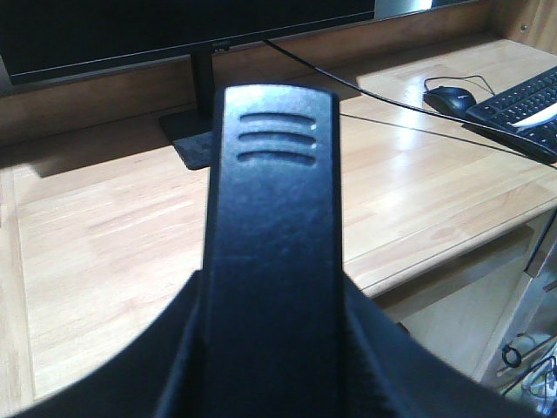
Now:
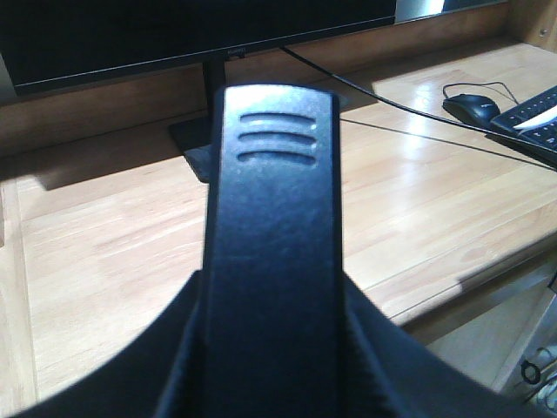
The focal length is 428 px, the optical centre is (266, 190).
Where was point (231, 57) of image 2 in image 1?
[216, 50]
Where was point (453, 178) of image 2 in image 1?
[429, 165]
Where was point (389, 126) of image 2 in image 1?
[371, 117]
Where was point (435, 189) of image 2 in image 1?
[411, 174]
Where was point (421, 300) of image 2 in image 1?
[391, 274]
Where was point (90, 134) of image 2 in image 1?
[83, 125]
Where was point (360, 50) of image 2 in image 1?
[346, 45]
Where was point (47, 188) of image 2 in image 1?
[41, 175]
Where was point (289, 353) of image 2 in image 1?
moved
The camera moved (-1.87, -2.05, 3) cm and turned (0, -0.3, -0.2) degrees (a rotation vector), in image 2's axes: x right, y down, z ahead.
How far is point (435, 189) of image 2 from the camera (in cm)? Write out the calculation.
Match in image 1: (411, 174)
Lens distortion: small
Corrected for the turn = (411, 174) rotated by (0, 0.3, 0.2) degrees = (414, 174)
Disparity in x = 414 − 435 = -21 px
Pixels from centre = 414 − 266 = 148 px
Depth = (focal length × move right − pixels from centre × move ahead) ÷ disparity = (428 × (-1.87) − 148 × 3) ÷ (-21) = (-800.36 − 444) ÷ (-21) = -1244.36 ÷ (-21) = 59.3 cm
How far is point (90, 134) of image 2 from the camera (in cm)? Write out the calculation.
Match in image 1: (83, 125)
Lens distortion: small
Corrected for the turn = (83, 125) rotated by (0, 0.3, 0.2) degrees = (86, 125)
Disparity in y = 125 − 134 = -9 px, too small to triangulate
Estimated depth ≈ 72.1 cm
